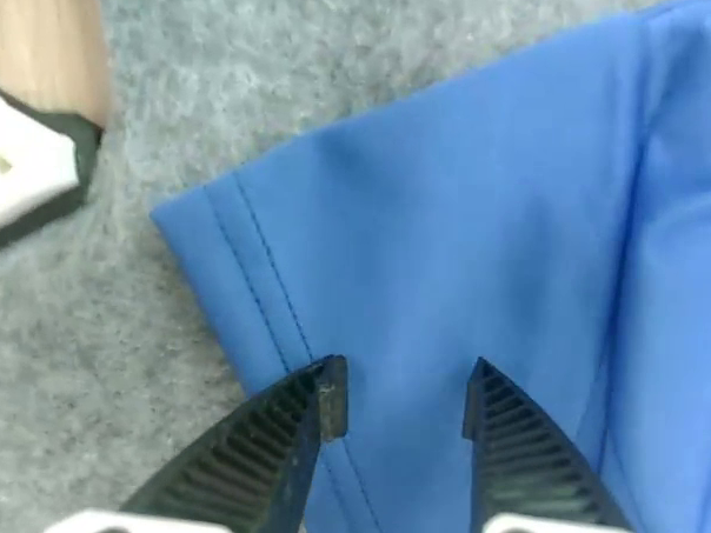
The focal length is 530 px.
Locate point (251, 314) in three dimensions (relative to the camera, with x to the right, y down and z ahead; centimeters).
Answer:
(-2.2, 1.0, 11.4)

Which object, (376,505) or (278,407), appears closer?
(278,407)

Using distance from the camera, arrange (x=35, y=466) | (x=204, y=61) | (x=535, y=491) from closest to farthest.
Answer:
1. (x=535, y=491)
2. (x=204, y=61)
3. (x=35, y=466)

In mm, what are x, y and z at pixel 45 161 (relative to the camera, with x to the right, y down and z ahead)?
(-58, -20, 102)

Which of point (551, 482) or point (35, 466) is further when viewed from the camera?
point (35, 466)

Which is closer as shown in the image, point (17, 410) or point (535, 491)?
point (535, 491)

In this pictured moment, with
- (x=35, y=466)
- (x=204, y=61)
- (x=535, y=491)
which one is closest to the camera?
(x=535, y=491)

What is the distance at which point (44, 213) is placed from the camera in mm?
105

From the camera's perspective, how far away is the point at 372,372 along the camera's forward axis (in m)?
0.126

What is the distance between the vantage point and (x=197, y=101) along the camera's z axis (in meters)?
0.106

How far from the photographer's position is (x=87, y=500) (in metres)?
0.129

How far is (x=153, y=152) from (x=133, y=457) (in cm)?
7.1

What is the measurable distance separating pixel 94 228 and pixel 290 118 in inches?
1.77

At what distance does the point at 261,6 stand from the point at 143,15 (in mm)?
22

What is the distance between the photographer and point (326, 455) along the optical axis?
0.427 feet

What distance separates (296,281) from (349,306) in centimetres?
1.4

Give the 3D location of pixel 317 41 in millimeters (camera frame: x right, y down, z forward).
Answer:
(-8, -44, 105)

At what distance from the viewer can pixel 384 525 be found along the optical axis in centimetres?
13.4

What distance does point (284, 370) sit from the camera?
0.118 m

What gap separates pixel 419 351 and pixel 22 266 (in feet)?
0.281

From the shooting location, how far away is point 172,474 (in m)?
0.086

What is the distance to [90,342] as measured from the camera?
0.114 meters
